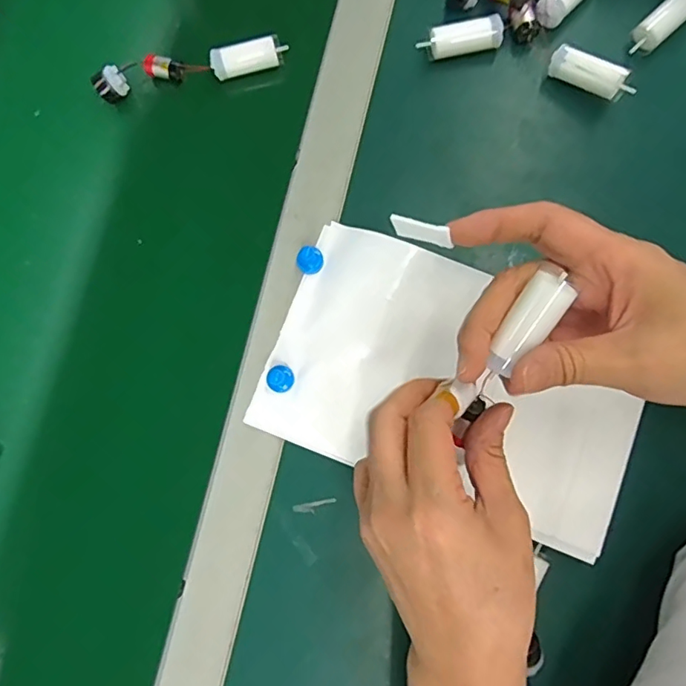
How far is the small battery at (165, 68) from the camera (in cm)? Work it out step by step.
Edge pixels: (142, 64), (184, 73)
True size ≈ 3.3 cm
Size in the image = √((184 - 142)² + (73 - 64)²) = 43 px
Focal length ≈ 520 px
Distance from the camera = focal length × true size / size in the image = 520 × 3.3 / 43 = 39.9 cm
